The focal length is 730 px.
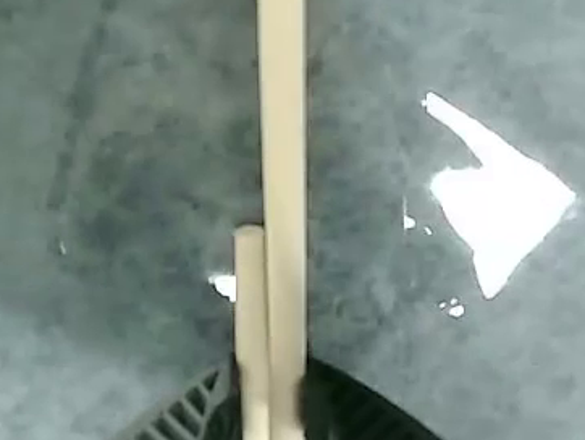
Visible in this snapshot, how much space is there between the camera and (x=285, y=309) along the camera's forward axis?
0.112m

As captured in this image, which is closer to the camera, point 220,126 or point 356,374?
point 220,126

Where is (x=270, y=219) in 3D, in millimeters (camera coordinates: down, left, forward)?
(0, 3, 106)

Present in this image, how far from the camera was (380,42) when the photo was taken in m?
0.096

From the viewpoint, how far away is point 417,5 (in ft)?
0.307

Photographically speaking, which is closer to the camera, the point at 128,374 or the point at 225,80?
the point at 225,80

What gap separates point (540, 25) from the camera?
9.6 cm

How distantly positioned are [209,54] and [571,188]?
0.056 m

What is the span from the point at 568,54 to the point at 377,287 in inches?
1.69

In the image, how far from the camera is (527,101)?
10.0 centimetres

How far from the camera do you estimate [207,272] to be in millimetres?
110

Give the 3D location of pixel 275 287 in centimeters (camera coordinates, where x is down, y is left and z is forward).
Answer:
(1.0, 0.3, 11.0)

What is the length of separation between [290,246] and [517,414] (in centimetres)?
5.4

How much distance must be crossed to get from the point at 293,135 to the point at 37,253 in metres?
0.041

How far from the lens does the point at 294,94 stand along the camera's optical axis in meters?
0.098

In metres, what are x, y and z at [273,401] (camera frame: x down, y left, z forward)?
(0.029, 0.003, 0.116)

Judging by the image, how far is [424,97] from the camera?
99mm

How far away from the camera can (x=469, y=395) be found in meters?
0.125

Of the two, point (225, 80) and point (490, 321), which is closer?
point (225, 80)

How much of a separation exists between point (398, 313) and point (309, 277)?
0.016 metres

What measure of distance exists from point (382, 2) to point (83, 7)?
0.037 meters
